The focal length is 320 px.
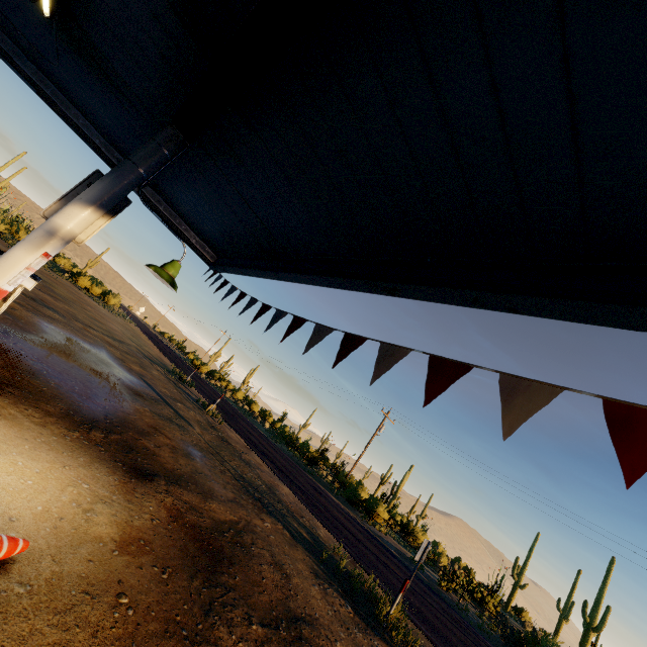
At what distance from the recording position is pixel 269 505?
8844mm

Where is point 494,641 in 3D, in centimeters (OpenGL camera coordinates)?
(772, -1432, -1457)

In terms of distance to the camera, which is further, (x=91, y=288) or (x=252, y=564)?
(x=91, y=288)

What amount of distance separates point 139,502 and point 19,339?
224 inches

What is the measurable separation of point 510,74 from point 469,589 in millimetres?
30481

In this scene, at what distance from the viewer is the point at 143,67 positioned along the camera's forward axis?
12.0 feet

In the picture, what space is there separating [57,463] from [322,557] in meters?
5.96

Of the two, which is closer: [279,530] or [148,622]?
[148,622]

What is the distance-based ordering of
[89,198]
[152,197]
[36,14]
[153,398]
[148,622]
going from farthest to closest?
[153,398], [152,197], [36,14], [89,198], [148,622]

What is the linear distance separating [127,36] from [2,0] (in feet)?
9.97

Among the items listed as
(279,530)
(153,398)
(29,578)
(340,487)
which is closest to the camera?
(29,578)

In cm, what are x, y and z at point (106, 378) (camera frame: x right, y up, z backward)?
(-642, -163, -958)

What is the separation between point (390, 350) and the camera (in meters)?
2.70

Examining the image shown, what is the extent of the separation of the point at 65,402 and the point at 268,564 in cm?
480

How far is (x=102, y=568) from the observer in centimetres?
322

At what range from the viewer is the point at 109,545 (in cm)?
355

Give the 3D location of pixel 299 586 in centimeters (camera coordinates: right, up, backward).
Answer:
(-41, -456, -560)

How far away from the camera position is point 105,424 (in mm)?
6492

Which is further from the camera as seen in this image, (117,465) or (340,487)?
(340,487)

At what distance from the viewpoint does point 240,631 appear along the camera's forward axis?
367 cm

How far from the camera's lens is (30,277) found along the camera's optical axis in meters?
3.87

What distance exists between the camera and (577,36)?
1.43 metres

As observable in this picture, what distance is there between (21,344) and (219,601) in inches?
279
